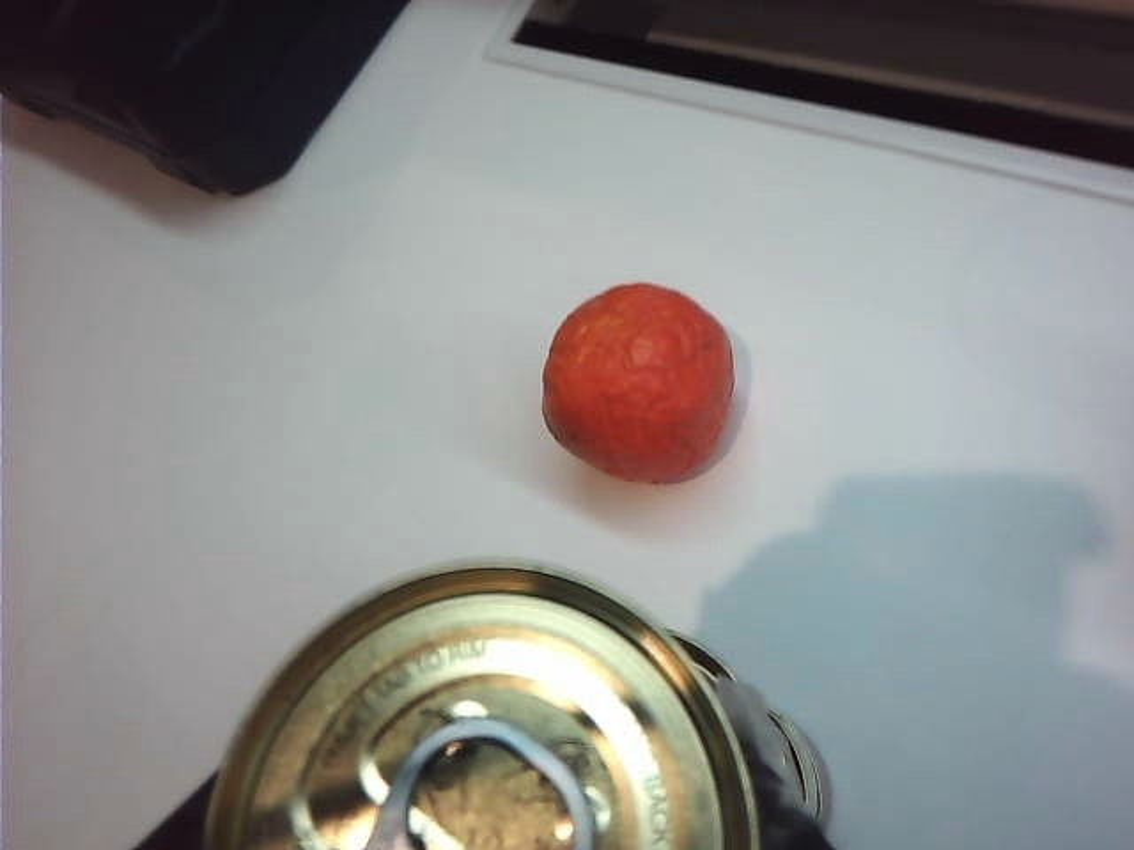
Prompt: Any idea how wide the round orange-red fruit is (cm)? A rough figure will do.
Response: About 7 cm

